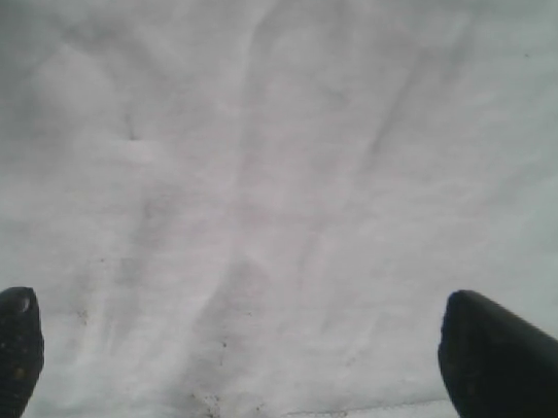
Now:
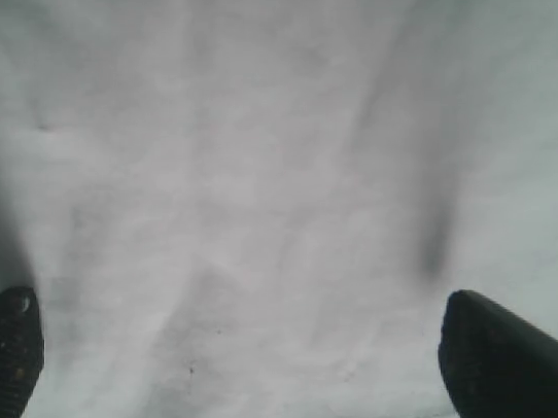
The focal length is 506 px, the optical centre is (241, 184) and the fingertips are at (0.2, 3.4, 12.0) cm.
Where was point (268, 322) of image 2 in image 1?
[289, 308]
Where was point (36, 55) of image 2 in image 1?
[133, 80]
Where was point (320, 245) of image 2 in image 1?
[337, 245]
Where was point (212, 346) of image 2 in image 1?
[243, 326]
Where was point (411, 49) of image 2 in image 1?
[415, 95]
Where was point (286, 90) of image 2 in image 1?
[317, 119]
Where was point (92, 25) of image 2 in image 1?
[177, 60]
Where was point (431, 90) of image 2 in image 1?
[431, 126]
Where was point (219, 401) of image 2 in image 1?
[244, 373]
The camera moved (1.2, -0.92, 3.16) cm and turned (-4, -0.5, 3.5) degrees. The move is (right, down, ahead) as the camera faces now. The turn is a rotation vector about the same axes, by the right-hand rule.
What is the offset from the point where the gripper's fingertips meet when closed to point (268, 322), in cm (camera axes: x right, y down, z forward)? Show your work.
In image 1: (289, 308)
Lens distortion: small
Without the rotation = (289, 308) rotated by (4, 0.5, -3.5) degrees = (299, 268)
Disparity in y = 268 - 322 = -54 px
Pixels from centre = 268 - 184 = 84 px
Depth = (focal length · move down - pixels from centre · move ahead) / disparity = (506 · (-0.92) - 84 · 3.16) / (-54) = (-465.52 - 265.44) / (-54) = -730.96 / (-54) = 13.5 cm
Right of the camera = (x - centre x) · depth / focal length = (268 - 241) · 13.5 / 506 = 0.7 cm
Down from the camera = (y - centre y) · depth / focal length = (322 - 184) · 13.5 / 506 = 3.7 cm
Offset = (right, down, depth) - fingertips = (0.7, 3.7, 13.5) - (0.2, 3.4, 12.0) = (0.5, 0.3, 1.5) cm
Would the fingertips close on that exact spot? maybe
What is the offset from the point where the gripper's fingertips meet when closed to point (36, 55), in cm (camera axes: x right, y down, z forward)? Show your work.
In image 1: (133, 80)
Lens distortion: small
Without the rotation = (133, 80) rotated by (4, 0.5, -3.5) degrees = (129, 50)
Disparity in x = 129 - 36 = 93 px
Pixels from centre = 129 - 241 = -112 px
Depth = (focal length · move right - pixels from centre · move ahead) / disparity = (506 · 1.2 - (-112) · 3.16) / 93 = (607.2 - (-353.92)) / 93 = 961.12 / 93 = 10.3 cm
Right of the camera = (x - centre x) · depth / focal length = (36 - 241) · 10.3 / 506 = -4.2 cm
Down from the camera = (y - centre y) · depth / focal length = (55 - 184) · 10.3 / 506 = -2.6 cm
Offset = (right, down, depth) - fingertips = (-4.2, -2.6, 10.3) - (0.2, 3.4, 12.0) = (-4.4, -6.0, -1.7) cm
Would the fingertips close on that exact spot? no
